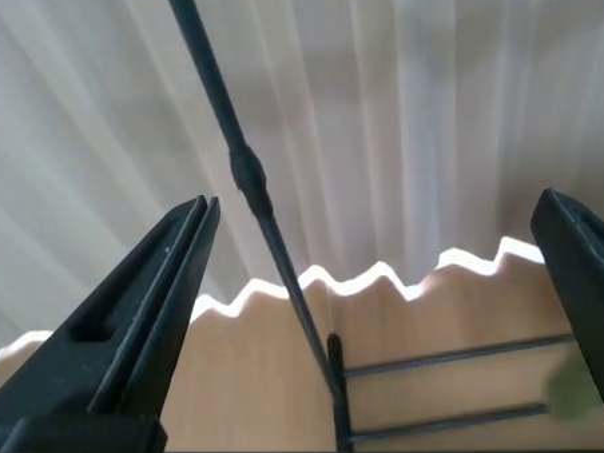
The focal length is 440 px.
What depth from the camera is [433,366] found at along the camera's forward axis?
3.337 ft

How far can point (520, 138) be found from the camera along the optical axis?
865 mm

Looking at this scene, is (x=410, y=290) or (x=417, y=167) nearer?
(x=417, y=167)

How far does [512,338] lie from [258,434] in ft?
2.12

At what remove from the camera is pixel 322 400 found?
3.394 feet

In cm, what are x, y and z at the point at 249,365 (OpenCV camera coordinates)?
(-13.6, 35.9, 114.3)

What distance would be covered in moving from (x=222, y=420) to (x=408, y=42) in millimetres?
925

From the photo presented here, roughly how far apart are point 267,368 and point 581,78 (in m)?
0.95

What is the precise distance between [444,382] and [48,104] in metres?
0.98

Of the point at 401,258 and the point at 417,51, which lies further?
the point at 401,258

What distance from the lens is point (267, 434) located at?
3.332 feet

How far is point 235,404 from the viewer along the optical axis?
1.08 m

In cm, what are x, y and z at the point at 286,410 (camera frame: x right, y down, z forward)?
(-3.6, 43.9, 104.2)

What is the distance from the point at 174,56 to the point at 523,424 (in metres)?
1.00

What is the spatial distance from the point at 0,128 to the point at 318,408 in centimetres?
86.1

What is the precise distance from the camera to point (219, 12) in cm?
68.9

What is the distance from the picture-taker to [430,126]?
83.8 cm

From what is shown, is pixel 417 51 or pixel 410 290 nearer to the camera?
pixel 417 51

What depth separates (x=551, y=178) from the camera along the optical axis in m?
0.94

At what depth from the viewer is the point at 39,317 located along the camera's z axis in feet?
4.24

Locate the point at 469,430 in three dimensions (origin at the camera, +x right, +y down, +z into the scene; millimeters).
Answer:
(364, 446, 915)
